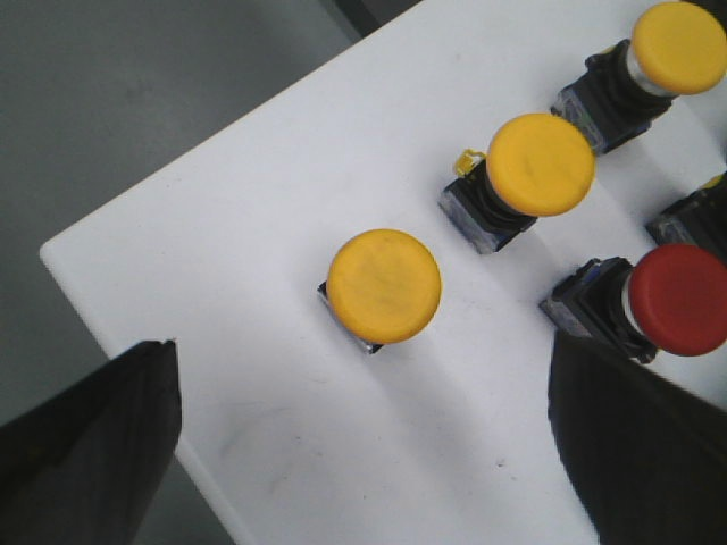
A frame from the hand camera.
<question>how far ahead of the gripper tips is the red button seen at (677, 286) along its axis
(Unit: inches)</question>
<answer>3.0 inches.</answer>
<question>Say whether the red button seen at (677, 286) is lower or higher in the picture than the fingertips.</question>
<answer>Higher.</answer>
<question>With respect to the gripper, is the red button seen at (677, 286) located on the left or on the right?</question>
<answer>Right.</answer>
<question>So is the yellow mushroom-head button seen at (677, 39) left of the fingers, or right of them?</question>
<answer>Right.</answer>
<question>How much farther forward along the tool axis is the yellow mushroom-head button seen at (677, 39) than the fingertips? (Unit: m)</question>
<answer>0.127 metres.</answer>
